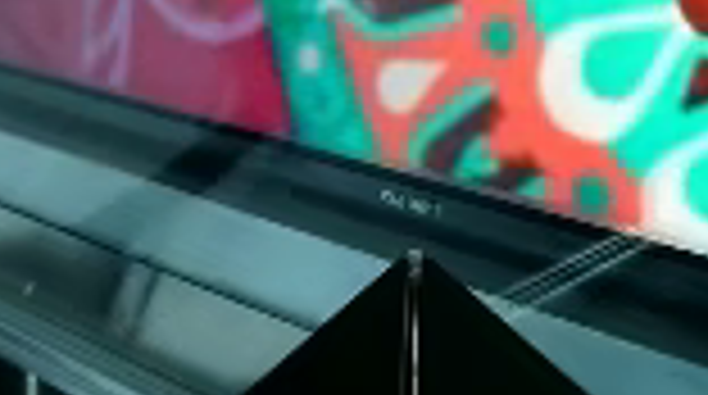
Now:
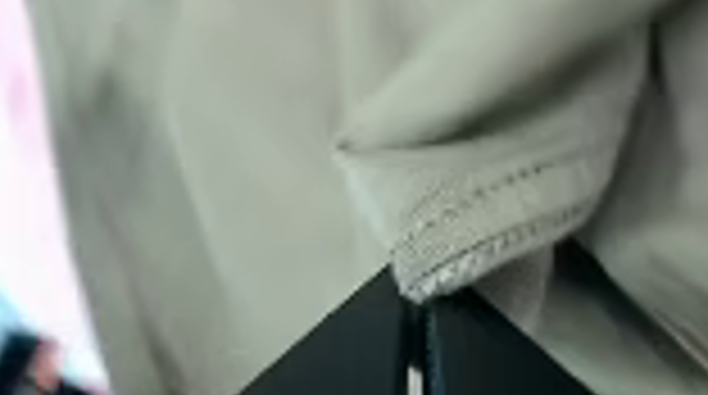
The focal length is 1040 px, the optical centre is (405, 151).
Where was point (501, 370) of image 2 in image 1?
on the gripper
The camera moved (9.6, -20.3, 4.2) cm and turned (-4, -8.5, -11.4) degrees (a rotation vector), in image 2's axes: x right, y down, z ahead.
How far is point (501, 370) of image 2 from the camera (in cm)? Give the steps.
Same point in image 1: it moves with the camera, so can't triangulate
Depth ≈ 14.8 cm
